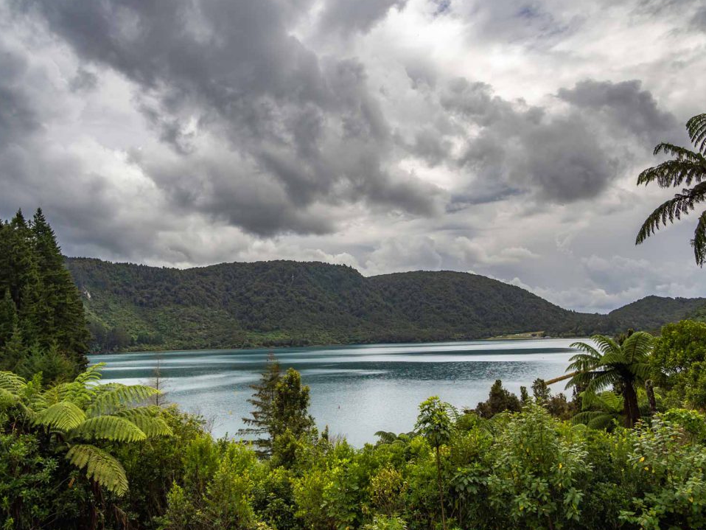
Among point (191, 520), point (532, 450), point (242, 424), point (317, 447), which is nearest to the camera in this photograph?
point (532, 450)

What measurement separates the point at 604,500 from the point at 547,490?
28.0 inches

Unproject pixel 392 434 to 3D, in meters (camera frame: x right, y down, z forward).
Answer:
(2.01, 8.67, 22.81)

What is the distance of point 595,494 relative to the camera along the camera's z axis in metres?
4.40

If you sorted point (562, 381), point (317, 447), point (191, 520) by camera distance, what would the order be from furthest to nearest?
point (562, 381) → point (317, 447) → point (191, 520)

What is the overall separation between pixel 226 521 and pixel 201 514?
0.99 ft

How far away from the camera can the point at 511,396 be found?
29503 millimetres

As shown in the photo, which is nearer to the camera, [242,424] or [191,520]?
[191,520]

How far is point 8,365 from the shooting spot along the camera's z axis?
24.6 m

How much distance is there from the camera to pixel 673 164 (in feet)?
28.9

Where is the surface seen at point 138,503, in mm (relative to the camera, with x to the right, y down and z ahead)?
(-2992, 3317, 6182)

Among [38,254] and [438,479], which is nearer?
[438,479]

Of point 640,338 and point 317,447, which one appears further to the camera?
point 640,338

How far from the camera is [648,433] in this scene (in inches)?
176

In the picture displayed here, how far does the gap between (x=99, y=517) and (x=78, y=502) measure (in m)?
0.56

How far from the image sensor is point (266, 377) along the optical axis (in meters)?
28.9

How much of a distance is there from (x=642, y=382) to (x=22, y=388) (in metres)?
14.5

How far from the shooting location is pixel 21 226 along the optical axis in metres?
40.0

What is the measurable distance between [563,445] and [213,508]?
392 cm

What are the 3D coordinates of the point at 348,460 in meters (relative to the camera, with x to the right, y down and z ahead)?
(-0.06, 2.58, 5.88)

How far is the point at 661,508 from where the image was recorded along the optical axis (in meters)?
3.88

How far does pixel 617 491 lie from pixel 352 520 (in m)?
2.98

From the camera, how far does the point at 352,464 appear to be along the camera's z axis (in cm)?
564
